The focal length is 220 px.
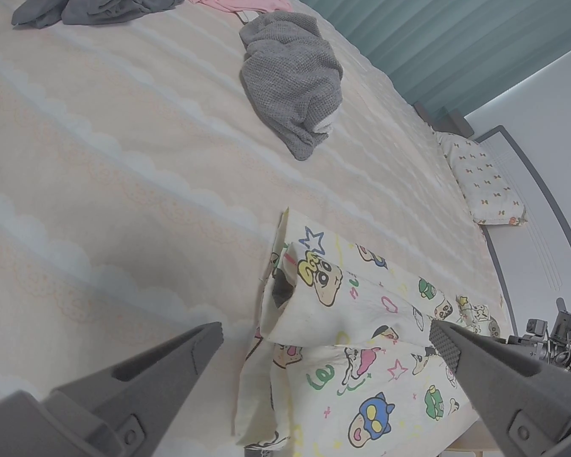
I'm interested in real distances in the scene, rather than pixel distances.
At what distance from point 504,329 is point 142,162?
1.102 metres

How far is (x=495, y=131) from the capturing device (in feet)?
3.274

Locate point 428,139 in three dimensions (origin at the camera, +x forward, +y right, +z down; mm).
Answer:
(874, 682, -437)

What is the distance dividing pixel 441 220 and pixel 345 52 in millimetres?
715

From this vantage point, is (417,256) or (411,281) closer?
(411,281)

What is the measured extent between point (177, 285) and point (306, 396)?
10.2cm

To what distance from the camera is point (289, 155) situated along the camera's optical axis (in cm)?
23.6

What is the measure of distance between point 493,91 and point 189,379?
2.180 m

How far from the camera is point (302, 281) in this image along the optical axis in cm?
13.4

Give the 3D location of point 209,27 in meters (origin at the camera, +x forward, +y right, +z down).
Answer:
(0.249, -0.127, -0.292)

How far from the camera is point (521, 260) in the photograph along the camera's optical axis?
2.327 ft

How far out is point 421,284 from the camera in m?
0.255

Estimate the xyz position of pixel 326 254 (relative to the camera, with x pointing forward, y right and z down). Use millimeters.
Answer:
(184, 35, 22)

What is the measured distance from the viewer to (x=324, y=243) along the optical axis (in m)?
0.186

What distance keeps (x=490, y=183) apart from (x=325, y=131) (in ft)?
3.914

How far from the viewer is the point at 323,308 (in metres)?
0.131

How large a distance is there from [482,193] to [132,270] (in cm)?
127.2

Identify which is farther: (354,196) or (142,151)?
(354,196)

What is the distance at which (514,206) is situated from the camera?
2.445ft

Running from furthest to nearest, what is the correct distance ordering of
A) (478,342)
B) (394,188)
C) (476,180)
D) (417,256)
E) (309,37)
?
(476,180) > (394,188) > (417,256) > (309,37) > (478,342)

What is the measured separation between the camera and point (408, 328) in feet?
0.544

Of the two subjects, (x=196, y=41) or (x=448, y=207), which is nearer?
(x=196, y=41)

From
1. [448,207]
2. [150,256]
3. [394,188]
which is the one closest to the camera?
[150,256]
